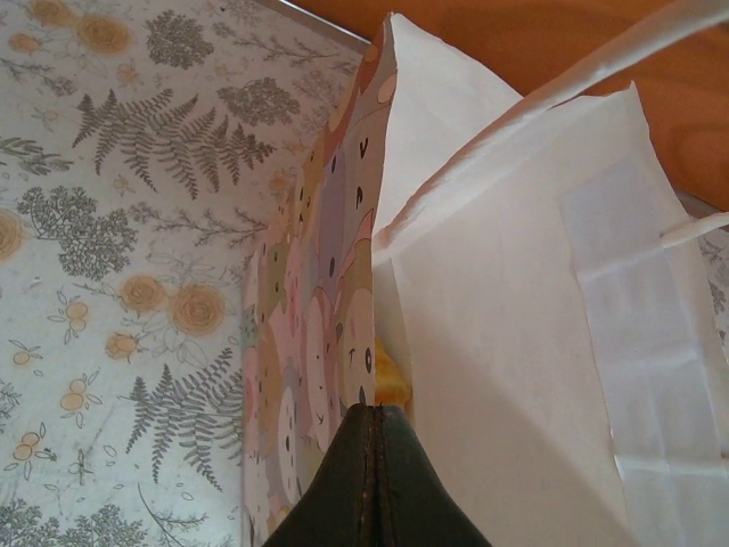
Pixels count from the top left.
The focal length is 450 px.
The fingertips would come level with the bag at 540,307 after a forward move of 125 mm.
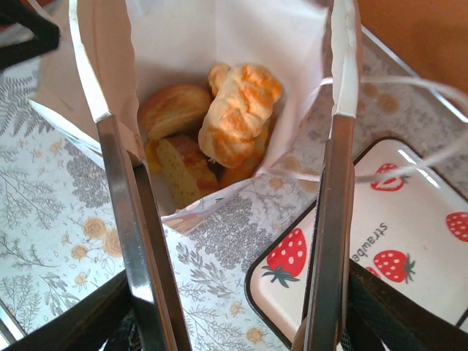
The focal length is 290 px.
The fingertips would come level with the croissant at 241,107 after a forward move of 223 mm.
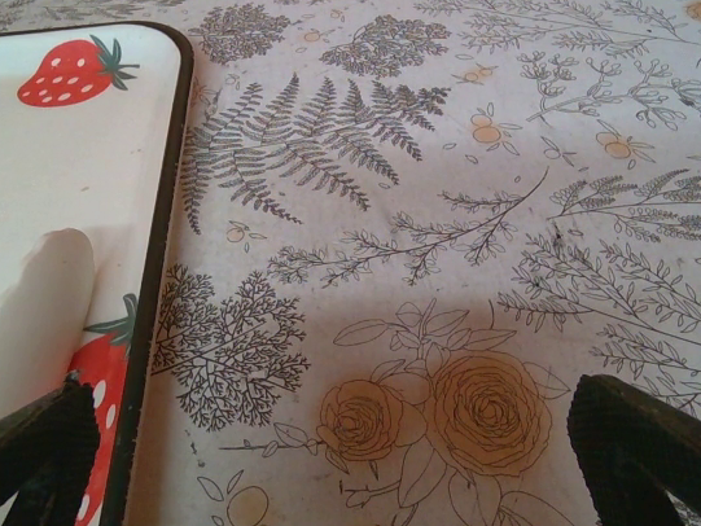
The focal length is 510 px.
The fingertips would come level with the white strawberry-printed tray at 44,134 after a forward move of 174 mm.
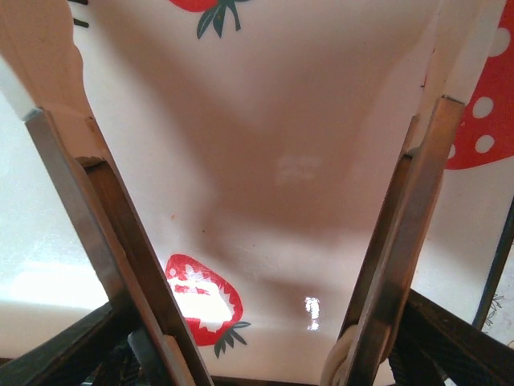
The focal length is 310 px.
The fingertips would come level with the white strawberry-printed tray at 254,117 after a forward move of 39 mm.
